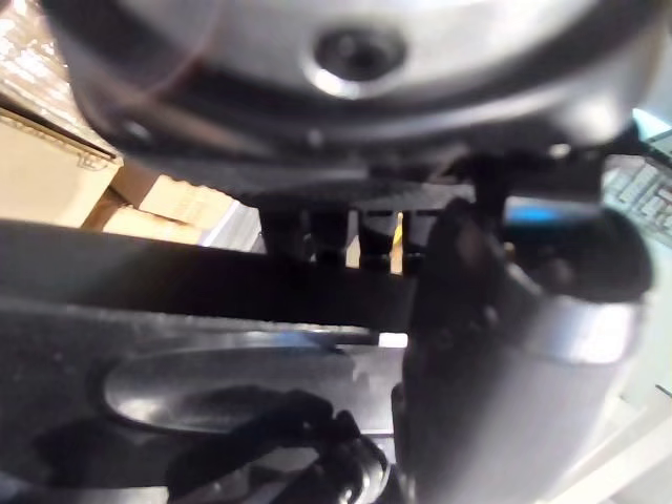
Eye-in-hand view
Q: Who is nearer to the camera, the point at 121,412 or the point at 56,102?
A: point at 121,412
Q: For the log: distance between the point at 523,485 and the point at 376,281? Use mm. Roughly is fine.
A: 66
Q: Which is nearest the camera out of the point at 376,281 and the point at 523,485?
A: point at 523,485
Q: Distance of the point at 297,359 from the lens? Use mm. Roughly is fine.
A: 94
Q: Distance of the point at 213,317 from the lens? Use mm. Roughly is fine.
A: 82
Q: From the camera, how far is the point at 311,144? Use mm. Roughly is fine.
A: 48
